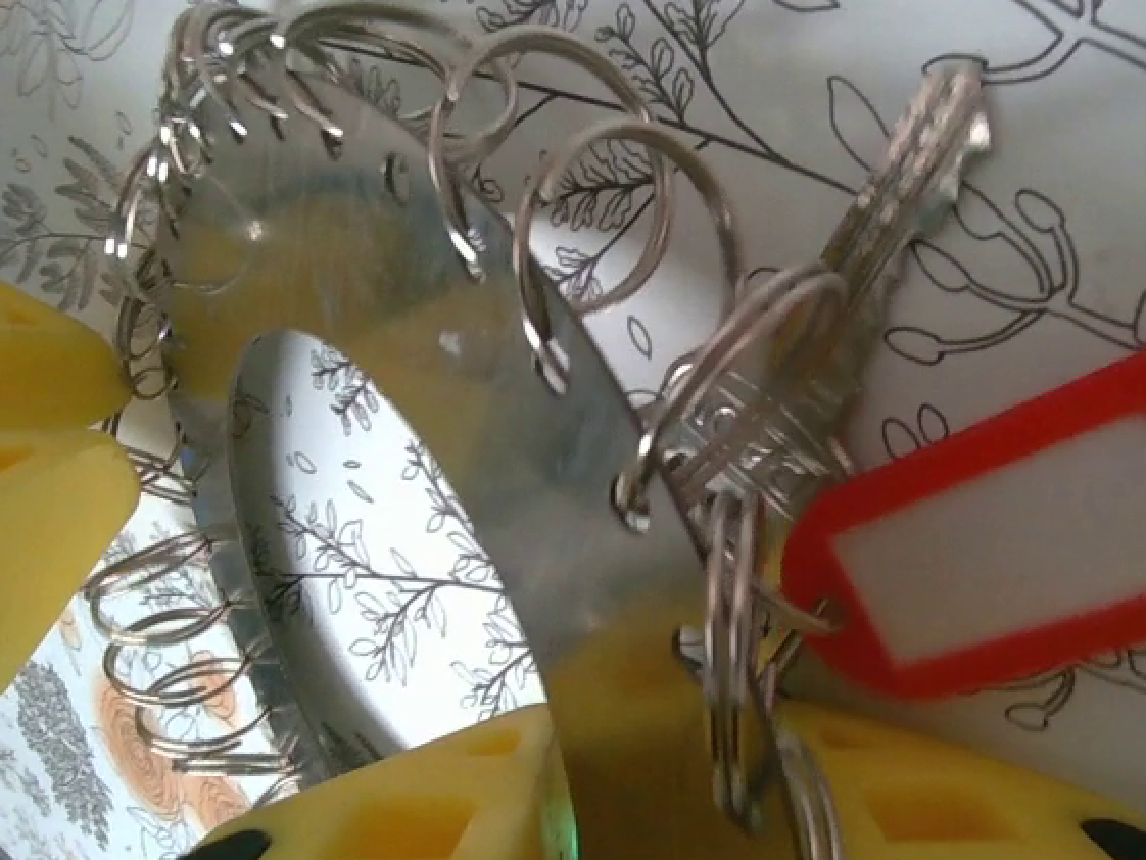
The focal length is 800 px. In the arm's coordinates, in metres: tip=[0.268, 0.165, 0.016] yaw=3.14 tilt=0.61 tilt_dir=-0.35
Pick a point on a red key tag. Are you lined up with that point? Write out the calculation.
Red key tag: pixel (1087, 523)
Where the gripper would land if lowered straight down: (669, 736)
Error right in the picture ≈ 0.040 m
Error up in the picture ≈ 0.032 m
Picture right, in the arm's axes = (cos(yaw), sin(yaw)) = (cos(3.14), sin(3.14)) = (-1.000, 0.002)
Picture up, in the arm's axes = (-sin(yaw), cos(yaw)) = (-0.002, -1.000)
Move = error right · picture right + error up · picture up = 0.040 · (-1.000, 0.002) + 0.032 · (-0.002, -1.000) = (-0.040, -0.032) m
New position = tip + move = (0.268, 0.165) + (-0.040, -0.032) = (0.228, 0.133) m
Length of the move = √((-0.040)² + (-0.032)²) = 0.051 m
Lined up (within 0.02 m)? 0.051 ≥ 0.02, so no
